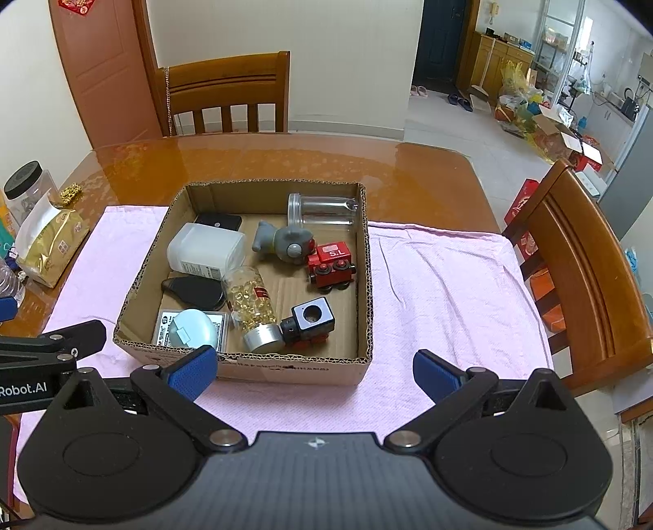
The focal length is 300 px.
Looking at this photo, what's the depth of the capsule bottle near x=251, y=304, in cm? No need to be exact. Roughly 30 cm.
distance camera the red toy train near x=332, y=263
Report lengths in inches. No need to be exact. That's 13 in.
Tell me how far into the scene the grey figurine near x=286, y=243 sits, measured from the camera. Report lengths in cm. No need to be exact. The grey figurine near x=286, y=243 sits about 34 cm away.
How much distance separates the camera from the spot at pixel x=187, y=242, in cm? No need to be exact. 34 cm, roughly.
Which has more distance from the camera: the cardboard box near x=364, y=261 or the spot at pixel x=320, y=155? My answer is the spot at pixel x=320, y=155.
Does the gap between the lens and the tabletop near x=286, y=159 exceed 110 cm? No.
